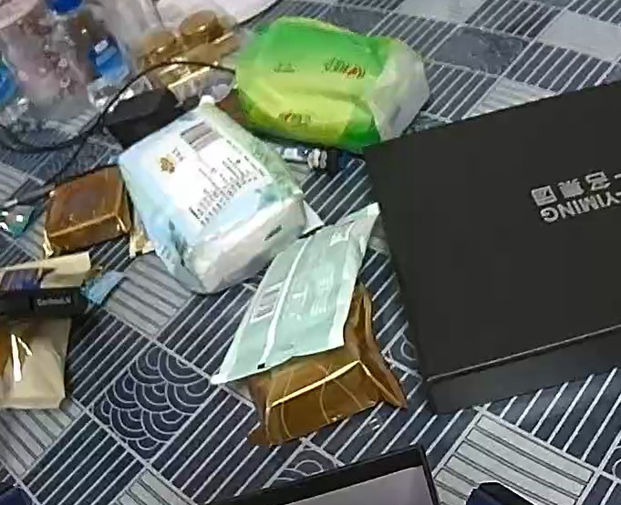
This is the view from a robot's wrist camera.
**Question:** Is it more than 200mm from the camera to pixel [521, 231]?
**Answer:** yep

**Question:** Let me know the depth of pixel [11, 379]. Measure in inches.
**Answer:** 17.2in

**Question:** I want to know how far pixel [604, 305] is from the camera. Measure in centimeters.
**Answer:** 34.9cm

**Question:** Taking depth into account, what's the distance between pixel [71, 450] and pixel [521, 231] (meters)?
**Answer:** 0.327m

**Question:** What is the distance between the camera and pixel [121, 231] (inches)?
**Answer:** 21.4in

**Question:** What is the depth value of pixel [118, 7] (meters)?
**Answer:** 0.669m

